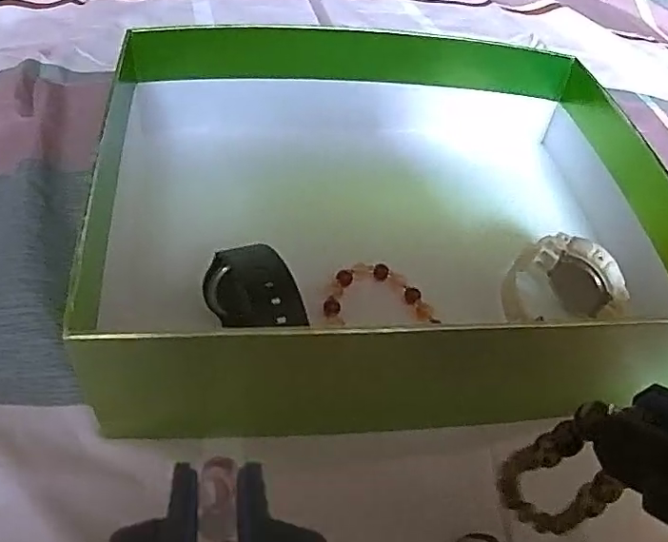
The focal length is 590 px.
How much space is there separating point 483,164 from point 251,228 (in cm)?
16.2

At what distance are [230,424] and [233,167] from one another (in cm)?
16.4

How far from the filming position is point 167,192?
1.000 ft

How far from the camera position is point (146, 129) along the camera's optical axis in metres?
0.33

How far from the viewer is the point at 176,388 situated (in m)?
0.19

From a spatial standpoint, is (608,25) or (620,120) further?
(608,25)

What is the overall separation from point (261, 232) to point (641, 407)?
0.20 meters

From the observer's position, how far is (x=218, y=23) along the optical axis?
0.46 meters

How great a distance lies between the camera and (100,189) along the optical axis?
0.21m

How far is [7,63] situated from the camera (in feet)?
1.26

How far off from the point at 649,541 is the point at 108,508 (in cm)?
23.0

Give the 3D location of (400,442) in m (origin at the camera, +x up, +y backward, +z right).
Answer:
(-0.068, -0.228, 0.028)

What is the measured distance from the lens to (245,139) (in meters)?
0.34

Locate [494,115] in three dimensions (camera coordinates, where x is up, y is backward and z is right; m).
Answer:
(0.101, -0.363, 0.107)

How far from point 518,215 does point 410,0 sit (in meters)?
0.32

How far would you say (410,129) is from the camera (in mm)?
361

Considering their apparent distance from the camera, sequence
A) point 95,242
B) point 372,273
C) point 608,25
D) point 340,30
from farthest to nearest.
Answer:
point 608,25 → point 340,30 → point 372,273 → point 95,242

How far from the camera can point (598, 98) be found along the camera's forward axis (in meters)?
0.32

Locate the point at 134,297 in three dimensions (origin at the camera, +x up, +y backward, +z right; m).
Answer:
(-0.011, -0.257, -0.091)

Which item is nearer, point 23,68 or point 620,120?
point 620,120

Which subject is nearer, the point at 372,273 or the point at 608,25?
the point at 372,273

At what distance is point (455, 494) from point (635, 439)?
102 mm

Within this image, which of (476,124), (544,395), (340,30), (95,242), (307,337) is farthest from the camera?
(476,124)
